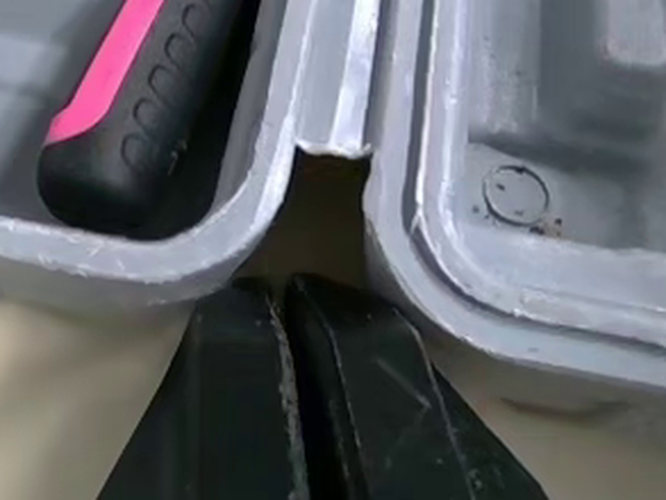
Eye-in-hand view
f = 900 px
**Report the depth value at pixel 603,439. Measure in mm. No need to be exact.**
97 mm.

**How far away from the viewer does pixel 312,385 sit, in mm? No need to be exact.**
76 mm.

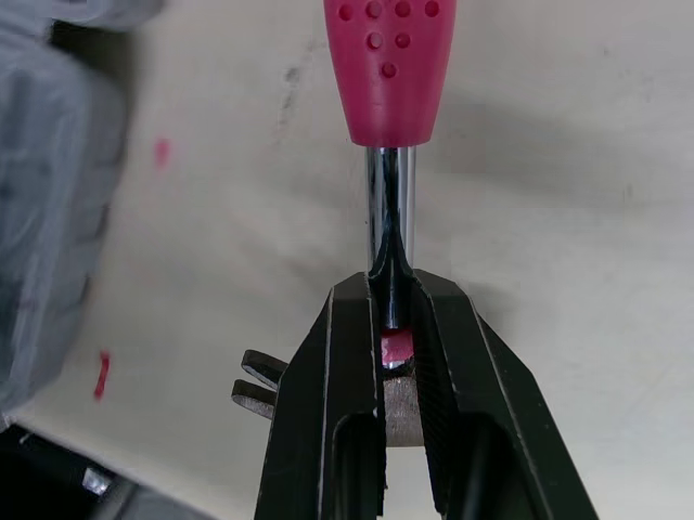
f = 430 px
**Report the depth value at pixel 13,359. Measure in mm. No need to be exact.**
146 mm.

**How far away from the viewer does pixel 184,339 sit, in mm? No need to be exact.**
146 mm.

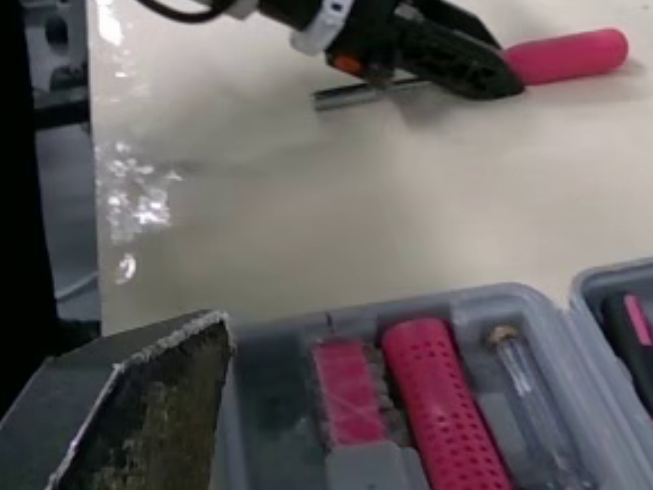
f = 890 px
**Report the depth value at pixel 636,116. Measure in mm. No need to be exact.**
439 mm.

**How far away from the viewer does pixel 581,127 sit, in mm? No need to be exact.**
430 mm.

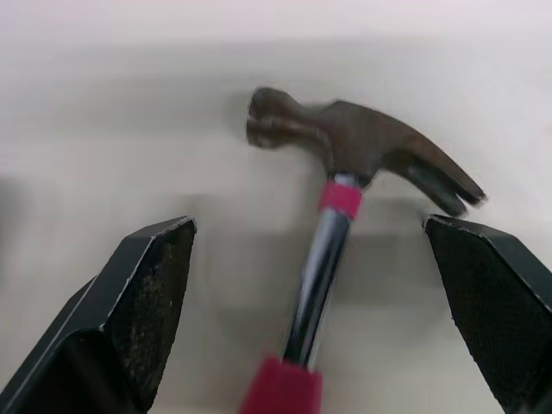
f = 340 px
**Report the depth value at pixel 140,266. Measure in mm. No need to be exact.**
64 mm.

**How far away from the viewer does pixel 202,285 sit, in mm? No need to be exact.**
101 mm.

